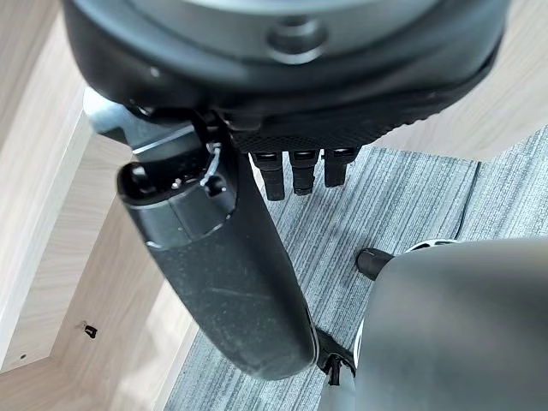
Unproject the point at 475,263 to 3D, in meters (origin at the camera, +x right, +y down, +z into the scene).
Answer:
(0.096, 0.023, 0.122)

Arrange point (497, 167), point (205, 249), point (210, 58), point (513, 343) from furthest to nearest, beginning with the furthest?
point (497, 167) → point (513, 343) → point (205, 249) → point (210, 58)

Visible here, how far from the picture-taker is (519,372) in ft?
0.29

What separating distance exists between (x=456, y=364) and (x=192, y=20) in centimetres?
13.7

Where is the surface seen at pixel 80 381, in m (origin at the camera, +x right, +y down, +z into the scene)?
(-0.471, 0.408, 0.626)

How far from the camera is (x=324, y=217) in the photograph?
1.999ft

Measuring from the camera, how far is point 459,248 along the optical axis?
139 millimetres

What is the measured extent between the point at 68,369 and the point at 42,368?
66 mm

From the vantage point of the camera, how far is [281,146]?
75 millimetres

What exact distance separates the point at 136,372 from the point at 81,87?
24.25 inches

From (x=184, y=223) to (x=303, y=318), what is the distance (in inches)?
2.11

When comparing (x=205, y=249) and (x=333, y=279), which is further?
(x=333, y=279)

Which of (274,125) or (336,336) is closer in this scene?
(274,125)

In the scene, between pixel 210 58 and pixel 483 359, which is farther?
pixel 483 359

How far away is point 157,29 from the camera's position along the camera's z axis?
0.04 metres

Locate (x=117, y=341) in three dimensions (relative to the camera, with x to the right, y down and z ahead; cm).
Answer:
(-36.7, 30.0, 61.0)

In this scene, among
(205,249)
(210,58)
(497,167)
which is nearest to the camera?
(210,58)

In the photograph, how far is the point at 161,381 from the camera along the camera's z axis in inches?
22.92

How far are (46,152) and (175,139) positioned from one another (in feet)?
0.84

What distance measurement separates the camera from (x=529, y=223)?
0.51 m

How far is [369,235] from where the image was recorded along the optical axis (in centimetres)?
57.9

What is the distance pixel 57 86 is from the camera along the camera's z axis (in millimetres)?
237

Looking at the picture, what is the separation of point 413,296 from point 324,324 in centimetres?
51.0
